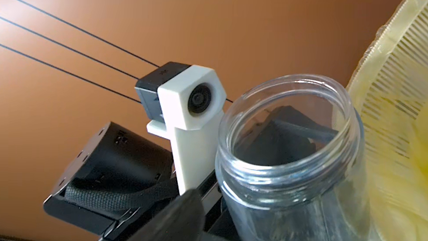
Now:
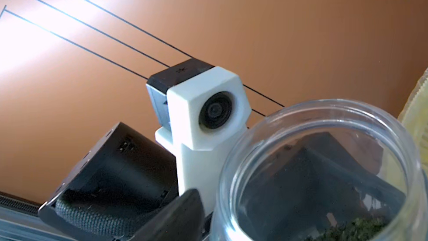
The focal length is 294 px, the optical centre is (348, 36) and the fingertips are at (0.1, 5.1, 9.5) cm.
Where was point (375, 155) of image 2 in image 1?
[326, 113]
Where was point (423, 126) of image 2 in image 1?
[364, 96]
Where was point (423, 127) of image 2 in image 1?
[364, 97]
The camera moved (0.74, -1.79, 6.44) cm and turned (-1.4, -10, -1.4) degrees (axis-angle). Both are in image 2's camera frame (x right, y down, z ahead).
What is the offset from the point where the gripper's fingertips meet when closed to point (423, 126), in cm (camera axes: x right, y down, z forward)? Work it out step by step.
In image 1: (364, 96)
Lens distortion: small
Corrected for the turn = (364, 96) rotated by (1.4, 10, 1.4) degrees = (415, 91)
Parallax in y = 91 − 126 = -35 px
Pixels from centre = 91 − 36 = 55 px
Depth = (focal length × move down − pixels from centre × move ahead) / parallax = (294 × (-1.79) − 55 × 6.44) / (-35) = (-526.26 − 354.2) / (-35) = -880.46 / (-35) = 25.2 cm
Right of the camera ≈ 6.4 cm
Down from the camera ≈ 7.2 cm
Offset = (right, down, depth) − fingertips = (6.4, 7.2, 25.2) − (0.1, 5.1, 9.5) = (6.3, 2.1, 15.7) cm
Would the fingertips close on that exact spot? no
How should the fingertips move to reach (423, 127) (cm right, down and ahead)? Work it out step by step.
In image 1: (364, 97)
Lens distortion: small
Corrected for the turn = (364, 97) rotated by (1.4, 10, 1.4) degrees = (415, 92)
Parallax in y = 92 − 127 = -35 px
Pixels from centre = 92 − 36 = 56 px
Depth = (focal length × move down − pixels from centre × move ahead) / parallax = (294 × (-1.79) − 56 × 6.44) / (-35) = (-526.26 − 360.64) / (-35) = -886.9 / (-35) = 25.3 cm
Right of the camera ≈ 6.5 cm
Down from the camera ≈ 7.3 cm
Offset = (right, down, depth) − fingertips = (6.5, 7.3, 25.3) − (0.1, 5.1, 9.5) = (6.4, 2.2, 15.8) cm
Would the fingertips close on that exact spot? no
